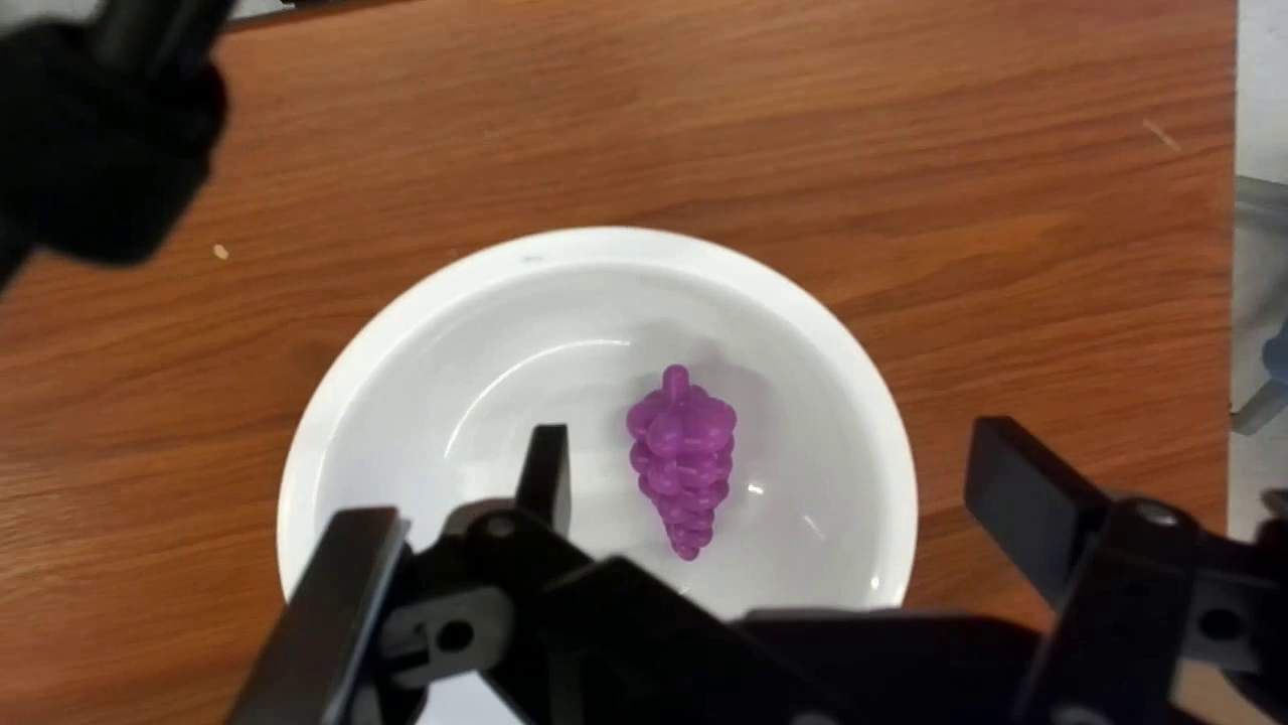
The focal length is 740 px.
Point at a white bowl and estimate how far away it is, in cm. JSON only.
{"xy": [534, 335], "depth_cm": 27.8}
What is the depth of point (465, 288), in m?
0.213
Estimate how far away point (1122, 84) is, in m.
0.290
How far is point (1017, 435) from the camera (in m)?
0.149
